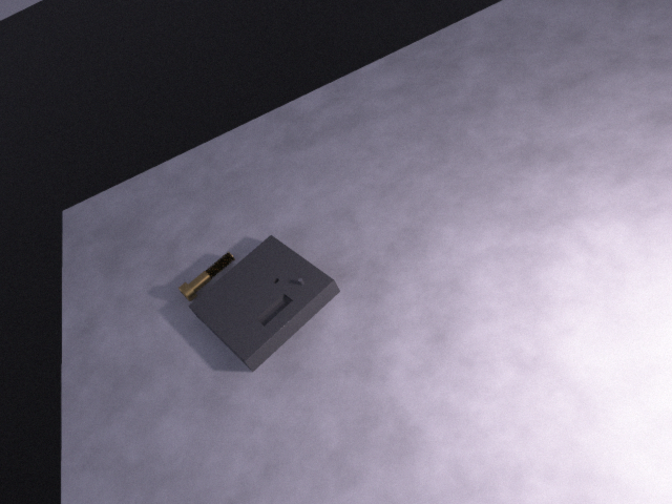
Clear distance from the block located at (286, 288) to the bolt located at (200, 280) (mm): 21
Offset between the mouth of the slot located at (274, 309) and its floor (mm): 6
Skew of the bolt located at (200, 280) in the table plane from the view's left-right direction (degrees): 40
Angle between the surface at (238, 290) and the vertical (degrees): 90
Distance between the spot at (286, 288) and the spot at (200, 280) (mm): 137
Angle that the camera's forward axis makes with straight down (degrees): 46
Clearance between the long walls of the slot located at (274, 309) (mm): 18
